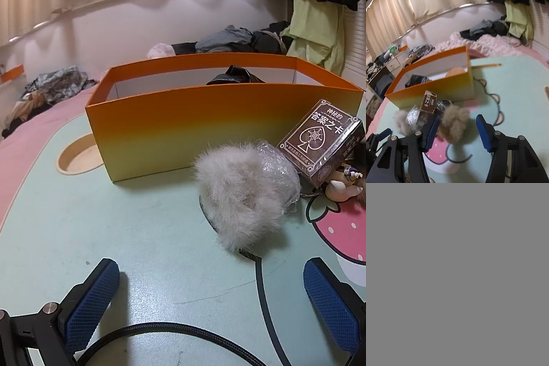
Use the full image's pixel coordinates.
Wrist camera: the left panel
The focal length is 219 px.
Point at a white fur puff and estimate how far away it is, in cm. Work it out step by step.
Location: (240, 187)
Edges: (211, 150), (262, 234)
Span in the image = sqrt((262 - 211)^2 + (234 - 150)^2) = 98 px
Physical span ≈ 5.3 cm
Distance = focal length * physical span / span in the image = 219 * 5.3 / 98 = 11.8 cm
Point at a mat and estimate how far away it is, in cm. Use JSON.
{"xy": [147, 240], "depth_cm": 12.6}
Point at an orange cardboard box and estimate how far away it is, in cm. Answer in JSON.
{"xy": [176, 127], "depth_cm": 14.0}
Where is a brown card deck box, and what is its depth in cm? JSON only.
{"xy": [322, 137], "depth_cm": 13.2}
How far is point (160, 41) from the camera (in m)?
1.048
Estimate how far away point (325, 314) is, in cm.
7.7
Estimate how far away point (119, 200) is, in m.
0.149
